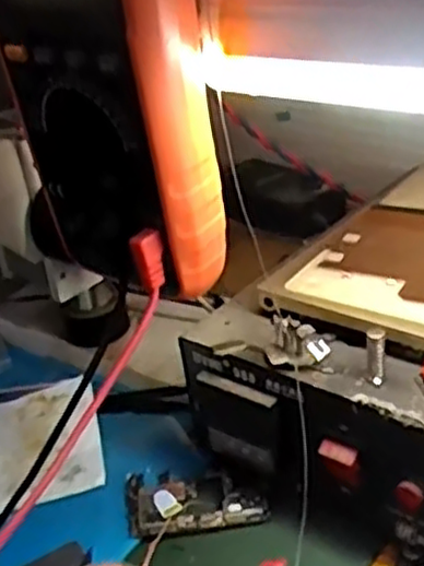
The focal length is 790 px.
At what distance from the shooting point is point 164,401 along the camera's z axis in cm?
49.2

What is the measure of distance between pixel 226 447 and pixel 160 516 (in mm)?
50

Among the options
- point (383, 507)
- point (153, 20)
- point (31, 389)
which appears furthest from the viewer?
point (31, 389)

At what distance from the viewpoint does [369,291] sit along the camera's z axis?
0.392m

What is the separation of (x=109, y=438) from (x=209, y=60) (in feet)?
0.823

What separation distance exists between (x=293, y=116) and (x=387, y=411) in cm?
38.4

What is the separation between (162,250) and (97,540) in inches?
6.63

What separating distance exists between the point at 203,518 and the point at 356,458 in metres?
0.095

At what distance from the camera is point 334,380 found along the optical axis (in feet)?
1.178

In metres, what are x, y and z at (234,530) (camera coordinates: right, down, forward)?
(0.012, 0.128, 0.403)

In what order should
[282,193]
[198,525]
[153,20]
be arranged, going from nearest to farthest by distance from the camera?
1. [153,20]
2. [198,525]
3. [282,193]

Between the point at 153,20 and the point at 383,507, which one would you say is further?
the point at 383,507

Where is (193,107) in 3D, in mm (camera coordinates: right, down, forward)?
(-7, -67, 307)

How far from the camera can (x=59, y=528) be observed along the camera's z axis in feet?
1.359

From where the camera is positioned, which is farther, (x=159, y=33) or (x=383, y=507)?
(x=383, y=507)

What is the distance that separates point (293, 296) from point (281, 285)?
0.035 ft

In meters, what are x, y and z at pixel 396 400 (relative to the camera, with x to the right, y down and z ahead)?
(0.081, 0.052, 0.343)

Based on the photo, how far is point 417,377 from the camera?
0.352m

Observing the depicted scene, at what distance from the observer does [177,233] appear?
0.319 metres

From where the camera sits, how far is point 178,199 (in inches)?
12.43

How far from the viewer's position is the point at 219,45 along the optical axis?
0.310m

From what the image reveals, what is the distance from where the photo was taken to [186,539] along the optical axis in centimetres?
40.1

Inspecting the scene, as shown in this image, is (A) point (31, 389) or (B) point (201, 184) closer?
(B) point (201, 184)
